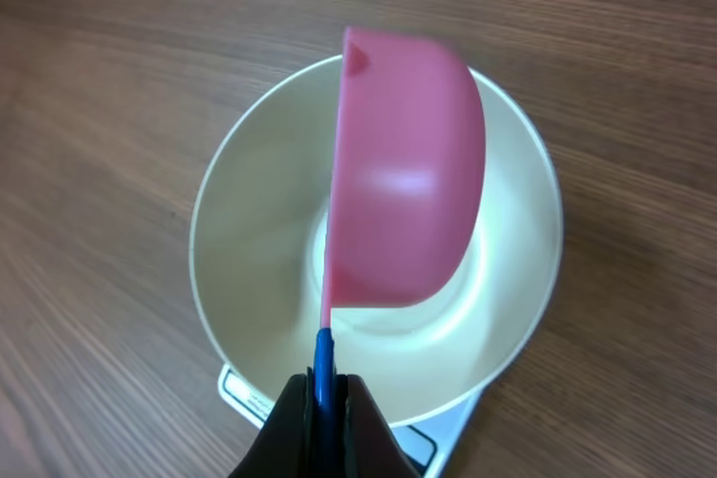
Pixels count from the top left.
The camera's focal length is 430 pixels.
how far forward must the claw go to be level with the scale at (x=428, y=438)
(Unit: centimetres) 9.5
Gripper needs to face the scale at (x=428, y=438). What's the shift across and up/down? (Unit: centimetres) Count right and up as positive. (+5.4, -12.5)
